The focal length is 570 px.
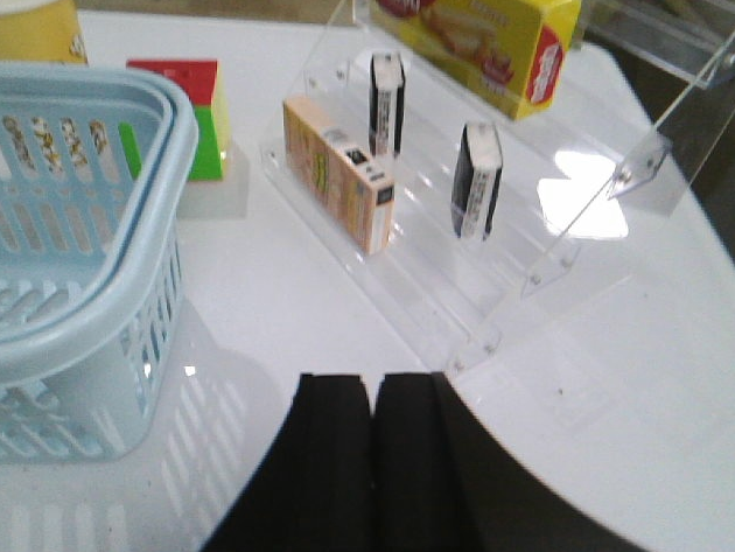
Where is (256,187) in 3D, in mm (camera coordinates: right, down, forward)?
(-113, -90, 582)

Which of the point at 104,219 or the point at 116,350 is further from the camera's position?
the point at 104,219

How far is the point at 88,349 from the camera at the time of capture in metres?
0.248

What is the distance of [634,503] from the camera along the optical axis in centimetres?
39.6

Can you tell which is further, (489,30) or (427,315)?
(427,315)

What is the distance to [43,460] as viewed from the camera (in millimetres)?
375

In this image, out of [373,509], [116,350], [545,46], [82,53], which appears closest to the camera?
[373,509]

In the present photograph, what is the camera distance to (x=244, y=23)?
32.16 inches

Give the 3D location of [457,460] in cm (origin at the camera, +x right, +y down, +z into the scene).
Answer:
(1.3, 2.6, 8.2)

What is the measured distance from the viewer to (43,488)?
37.6 centimetres

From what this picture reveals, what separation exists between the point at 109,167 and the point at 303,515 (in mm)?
396

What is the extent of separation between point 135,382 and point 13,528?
0.394 feet

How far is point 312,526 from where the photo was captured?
0.071m

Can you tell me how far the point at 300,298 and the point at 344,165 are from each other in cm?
11.9

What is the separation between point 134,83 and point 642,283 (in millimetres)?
450

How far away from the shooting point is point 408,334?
0.474 meters

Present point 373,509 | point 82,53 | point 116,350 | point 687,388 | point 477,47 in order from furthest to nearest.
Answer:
point 82,53 → point 687,388 → point 477,47 → point 116,350 → point 373,509

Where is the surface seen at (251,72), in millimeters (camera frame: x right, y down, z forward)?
(-148, -259, 729)

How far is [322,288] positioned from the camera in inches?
19.66

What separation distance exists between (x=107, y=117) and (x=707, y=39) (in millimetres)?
380

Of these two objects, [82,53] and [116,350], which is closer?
[116,350]

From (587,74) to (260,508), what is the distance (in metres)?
0.825

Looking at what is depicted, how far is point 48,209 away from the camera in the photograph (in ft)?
1.436
